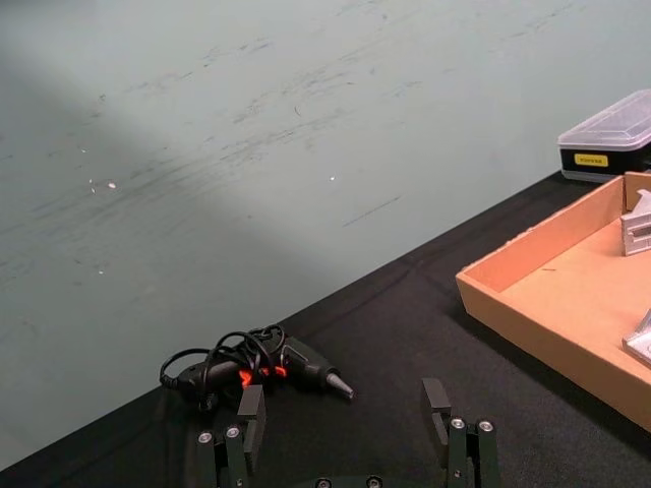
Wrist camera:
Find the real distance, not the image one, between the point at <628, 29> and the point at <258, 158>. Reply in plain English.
As the crow flies, the point at <628, 29> to the point at <258, 158> is 769 mm.
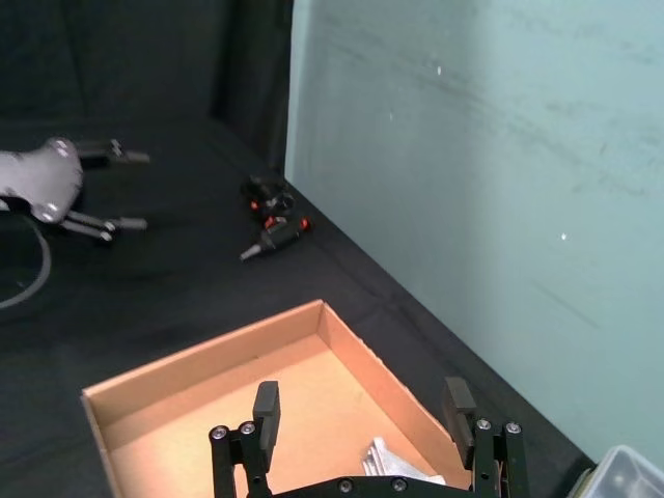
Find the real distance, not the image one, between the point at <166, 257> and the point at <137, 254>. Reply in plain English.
As the crow flies, the point at <166, 257> to the point at <137, 254> is 30 mm.
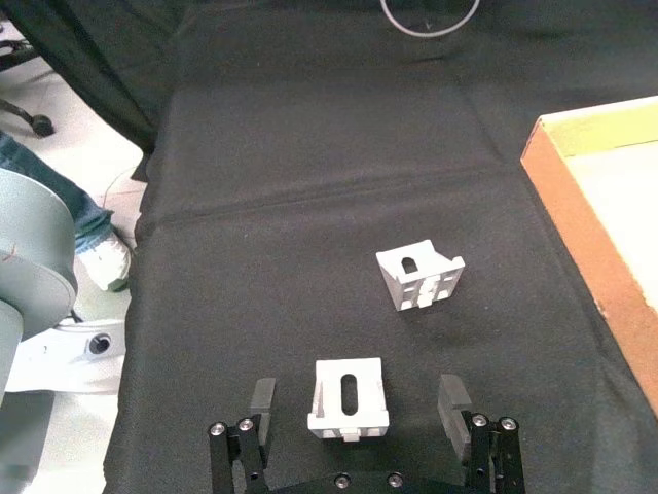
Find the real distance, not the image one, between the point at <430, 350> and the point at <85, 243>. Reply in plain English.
As the crow flies, the point at <430, 350> to the point at <85, 243> is 1093 mm.
